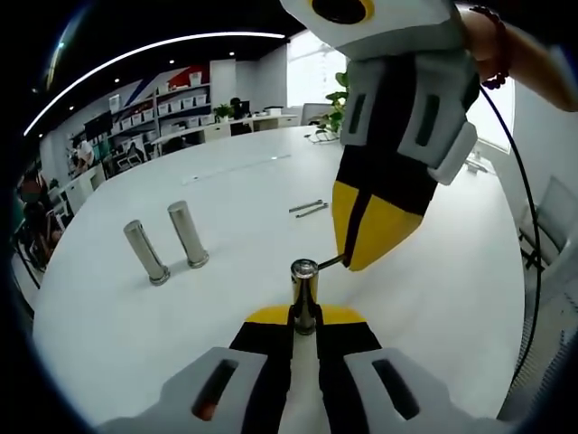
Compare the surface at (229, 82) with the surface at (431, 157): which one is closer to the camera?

The surface at (431, 157) is in front.

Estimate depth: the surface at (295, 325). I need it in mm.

Maybe 116 mm.

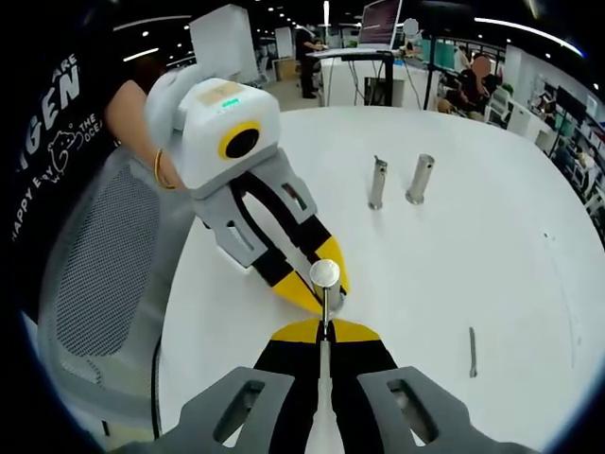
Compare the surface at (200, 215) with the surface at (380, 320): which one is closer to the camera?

The surface at (200, 215) is in front.

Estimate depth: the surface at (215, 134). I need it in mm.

Maybe 79 mm.

